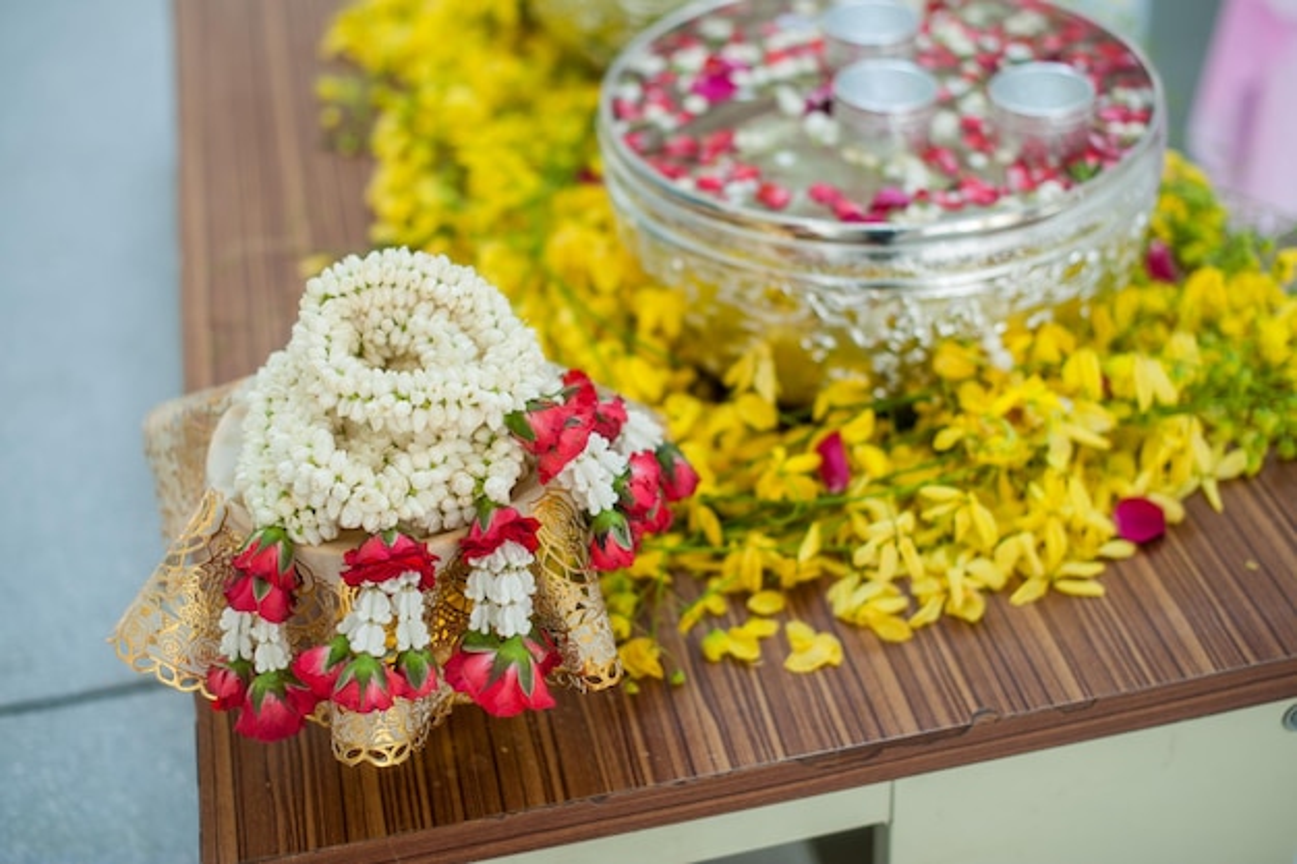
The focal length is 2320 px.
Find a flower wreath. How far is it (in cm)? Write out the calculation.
Pixel: (411, 469)
Edges: (274, 738), (519, 324)
Apparent size = sqrt((519 - 274)**2 + (738 - 324)**2) = 481 px
Real size ~ 20.0 cm
Depth = focal length * real size / apparent size = 2320 * 20.0 / 481 = 96.5 cm
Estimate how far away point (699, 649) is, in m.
1.090
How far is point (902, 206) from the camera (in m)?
1.147
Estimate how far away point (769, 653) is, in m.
1.085
